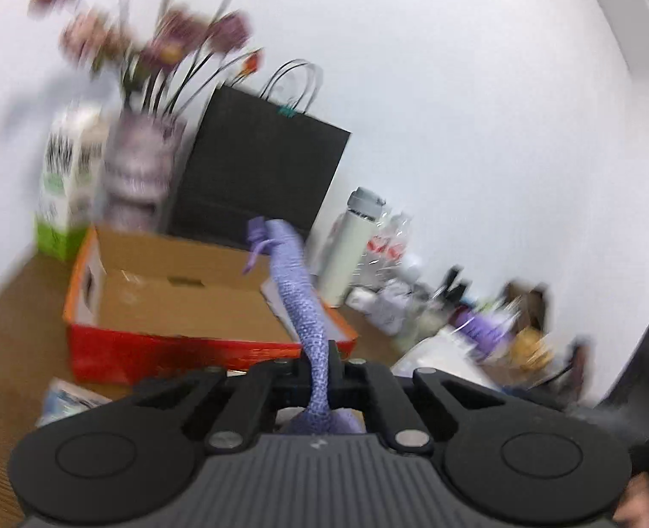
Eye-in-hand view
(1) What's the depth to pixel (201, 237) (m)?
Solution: 0.542 m or so.
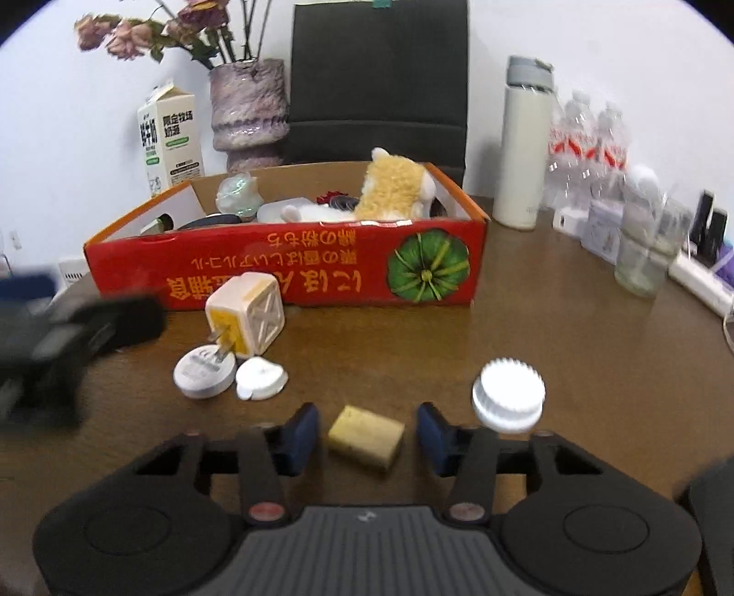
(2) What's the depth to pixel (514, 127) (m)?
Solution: 0.344 m or so.
